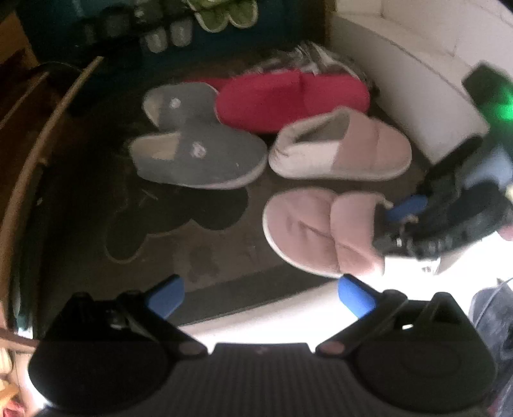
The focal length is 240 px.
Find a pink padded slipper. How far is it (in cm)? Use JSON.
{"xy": [319, 230], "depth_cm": 28.9}
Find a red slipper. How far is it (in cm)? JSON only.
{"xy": [259, 103], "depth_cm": 35.0}
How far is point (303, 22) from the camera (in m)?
0.61
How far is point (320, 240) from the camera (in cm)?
28.6
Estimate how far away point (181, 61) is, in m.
0.68
